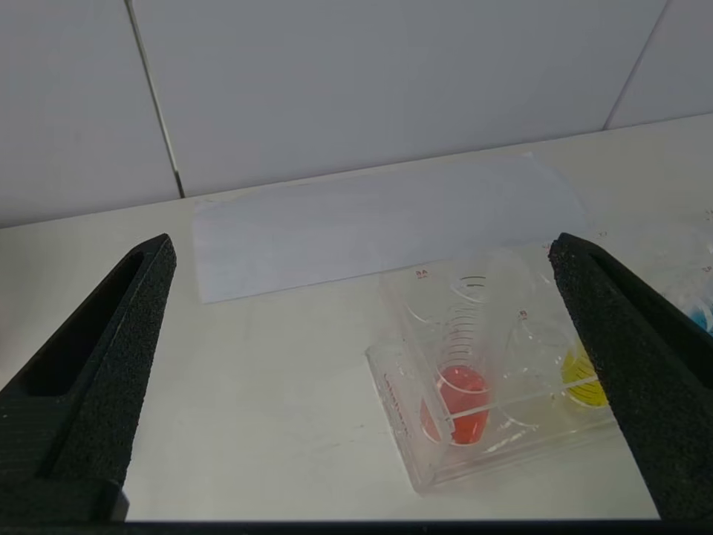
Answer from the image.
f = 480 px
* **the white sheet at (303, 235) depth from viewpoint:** 36.2 cm
